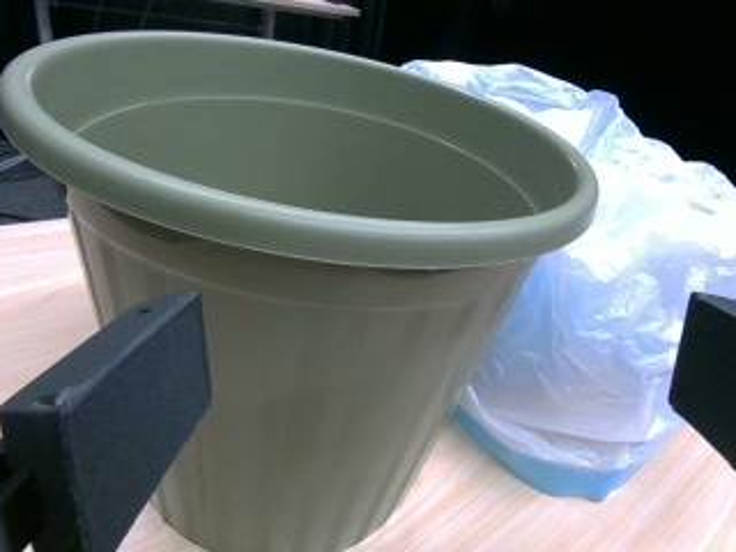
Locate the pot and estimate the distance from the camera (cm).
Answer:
(300, 286), 13.3 cm

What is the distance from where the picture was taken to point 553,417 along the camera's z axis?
26.6cm

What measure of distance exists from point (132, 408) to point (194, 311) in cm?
2.2

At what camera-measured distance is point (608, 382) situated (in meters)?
0.244

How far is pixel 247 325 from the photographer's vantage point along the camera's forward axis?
0.146 m

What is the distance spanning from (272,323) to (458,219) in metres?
0.161

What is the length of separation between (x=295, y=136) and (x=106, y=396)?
0.824 feet

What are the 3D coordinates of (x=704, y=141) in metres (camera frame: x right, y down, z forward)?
(0.826, -0.330, 1.171)

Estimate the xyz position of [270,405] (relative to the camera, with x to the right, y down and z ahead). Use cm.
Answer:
(-3.2, 4.3, 16.6)

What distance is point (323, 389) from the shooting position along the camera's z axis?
161 millimetres

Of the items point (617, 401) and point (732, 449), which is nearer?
point (732, 449)

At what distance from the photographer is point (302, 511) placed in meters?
0.208

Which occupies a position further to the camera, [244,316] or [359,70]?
[359,70]

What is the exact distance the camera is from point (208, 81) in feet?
0.869

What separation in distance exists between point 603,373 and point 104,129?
0.847 ft

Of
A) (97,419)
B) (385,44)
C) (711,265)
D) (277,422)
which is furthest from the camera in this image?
(385,44)

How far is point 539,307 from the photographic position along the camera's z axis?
0.247 m

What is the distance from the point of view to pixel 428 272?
0.443ft
